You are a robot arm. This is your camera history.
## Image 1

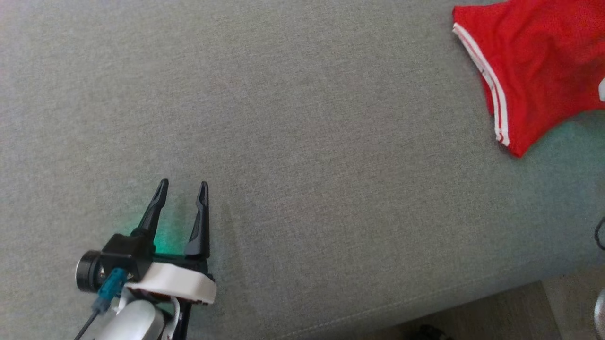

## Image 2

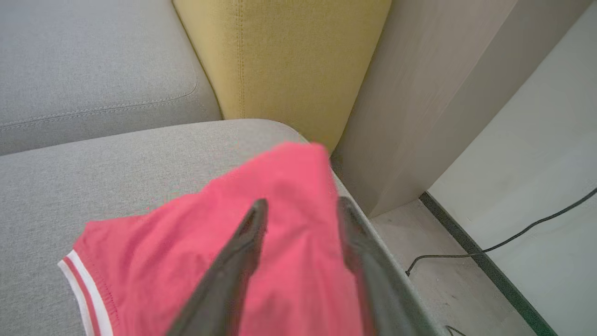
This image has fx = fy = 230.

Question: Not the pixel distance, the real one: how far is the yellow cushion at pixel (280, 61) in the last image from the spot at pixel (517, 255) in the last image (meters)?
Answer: About 0.777 m apart.

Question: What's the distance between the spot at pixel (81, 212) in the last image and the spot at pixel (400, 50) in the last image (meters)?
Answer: Around 0.541 m.

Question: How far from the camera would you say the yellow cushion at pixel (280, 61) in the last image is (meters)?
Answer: About 0.382 m.

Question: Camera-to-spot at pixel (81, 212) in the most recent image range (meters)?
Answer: Its depth is about 0.214 m.

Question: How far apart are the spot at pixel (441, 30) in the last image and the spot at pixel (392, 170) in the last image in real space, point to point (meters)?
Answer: It comes to 0.284 m.

